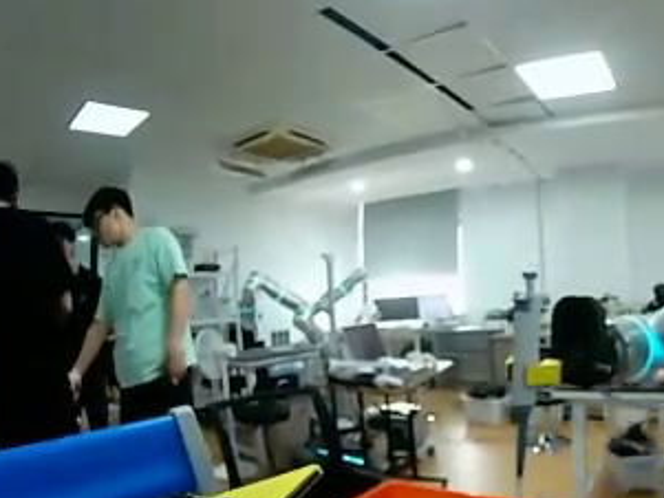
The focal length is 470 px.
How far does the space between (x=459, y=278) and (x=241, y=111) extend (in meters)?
3.392

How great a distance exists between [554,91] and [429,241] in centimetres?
312.5

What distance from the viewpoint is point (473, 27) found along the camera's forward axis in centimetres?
238.9

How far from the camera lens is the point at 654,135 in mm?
3374

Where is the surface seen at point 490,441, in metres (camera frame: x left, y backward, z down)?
(-1.117, -3.096, 1.430)

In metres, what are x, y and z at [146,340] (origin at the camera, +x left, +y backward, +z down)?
(0.771, -1.774, 0.332)

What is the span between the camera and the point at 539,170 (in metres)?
4.813

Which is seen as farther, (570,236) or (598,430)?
(570,236)

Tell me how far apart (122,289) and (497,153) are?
12.020 ft

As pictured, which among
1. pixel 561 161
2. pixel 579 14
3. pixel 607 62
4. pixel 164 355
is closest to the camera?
pixel 164 355

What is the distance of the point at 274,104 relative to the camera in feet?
11.501

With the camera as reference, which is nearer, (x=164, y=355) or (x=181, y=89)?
(x=164, y=355)

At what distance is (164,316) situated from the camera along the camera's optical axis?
1802 mm

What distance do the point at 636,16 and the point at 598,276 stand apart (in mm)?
3300

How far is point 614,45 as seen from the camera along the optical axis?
2315 millimetres

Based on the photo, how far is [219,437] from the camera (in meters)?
1.301

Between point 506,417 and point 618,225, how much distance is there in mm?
2571

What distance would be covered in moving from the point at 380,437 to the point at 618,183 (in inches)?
149.37

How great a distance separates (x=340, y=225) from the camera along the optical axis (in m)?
6.792

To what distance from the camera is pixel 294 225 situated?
20.288 feet

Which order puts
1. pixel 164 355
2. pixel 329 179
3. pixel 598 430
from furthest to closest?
pixel 329 179 → pixel 598 430 → pixel 164 355

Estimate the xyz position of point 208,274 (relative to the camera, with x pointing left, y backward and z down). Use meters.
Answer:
(1.369, -5.016, 0.241)

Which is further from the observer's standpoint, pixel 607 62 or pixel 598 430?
pixel 598 430
